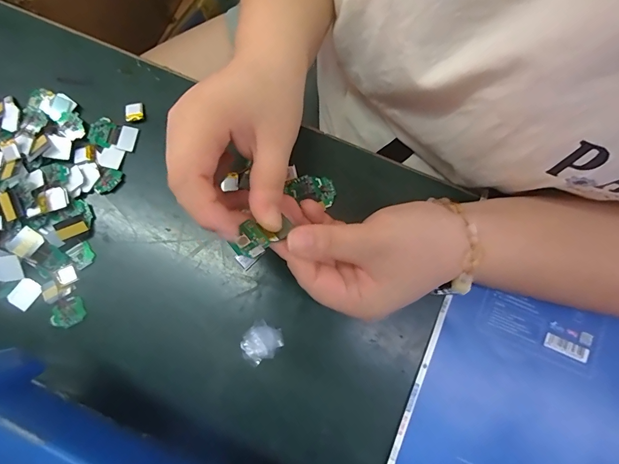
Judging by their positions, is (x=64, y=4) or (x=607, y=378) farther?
(x=64, y=4)

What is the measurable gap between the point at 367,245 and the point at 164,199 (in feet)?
0.601

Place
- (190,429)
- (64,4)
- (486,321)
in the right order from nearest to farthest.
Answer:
1. (190,429)
2. (486,321)
3. (64,4)

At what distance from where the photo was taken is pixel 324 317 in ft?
0.948

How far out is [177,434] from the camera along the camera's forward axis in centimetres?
26.1

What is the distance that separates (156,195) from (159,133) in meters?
0.055

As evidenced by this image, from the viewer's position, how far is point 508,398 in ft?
0.932

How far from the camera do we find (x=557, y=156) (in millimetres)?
208

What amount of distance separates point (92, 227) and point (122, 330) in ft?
0.290

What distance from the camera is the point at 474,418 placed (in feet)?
0.917

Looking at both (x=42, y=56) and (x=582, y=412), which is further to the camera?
(x=42, y=56)

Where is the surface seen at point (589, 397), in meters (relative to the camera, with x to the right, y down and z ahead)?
(0.214, 0.127, 0.284)

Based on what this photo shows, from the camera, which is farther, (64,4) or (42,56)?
(64,4)

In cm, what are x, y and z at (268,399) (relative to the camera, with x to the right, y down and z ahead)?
(-3.1, 12.7, 27.3)

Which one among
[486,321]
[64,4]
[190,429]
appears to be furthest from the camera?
[64,4]

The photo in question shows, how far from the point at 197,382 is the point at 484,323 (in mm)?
227

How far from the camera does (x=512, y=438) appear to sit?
0.278 metres

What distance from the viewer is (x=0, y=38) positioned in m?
0.319

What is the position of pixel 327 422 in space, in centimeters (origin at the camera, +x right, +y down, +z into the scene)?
(1.3, 14.2, 27.0)

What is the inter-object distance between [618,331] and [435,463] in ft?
0.590

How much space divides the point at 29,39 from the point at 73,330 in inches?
10.32

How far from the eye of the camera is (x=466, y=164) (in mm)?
269

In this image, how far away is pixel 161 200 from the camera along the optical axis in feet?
0.986
